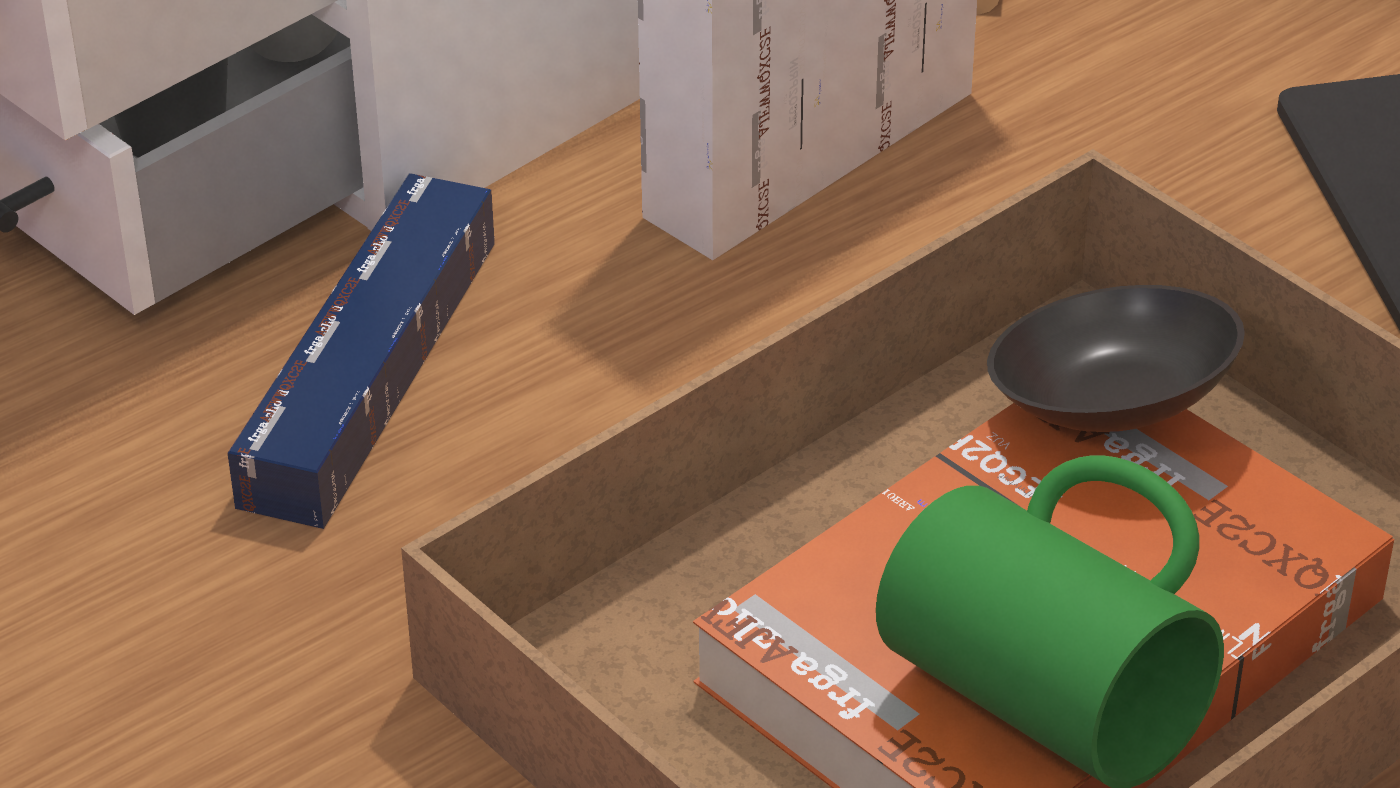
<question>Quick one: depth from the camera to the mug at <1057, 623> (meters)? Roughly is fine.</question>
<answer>Approx. 1.2 m</answer>
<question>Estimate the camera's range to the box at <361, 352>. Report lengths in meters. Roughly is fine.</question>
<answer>Approx. 1.4 m</answer>
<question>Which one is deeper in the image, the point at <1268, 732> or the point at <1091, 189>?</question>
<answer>The point at <1091, 189></answer>
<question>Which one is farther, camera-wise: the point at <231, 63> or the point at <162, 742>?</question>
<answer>The point at <231, 63></answer>
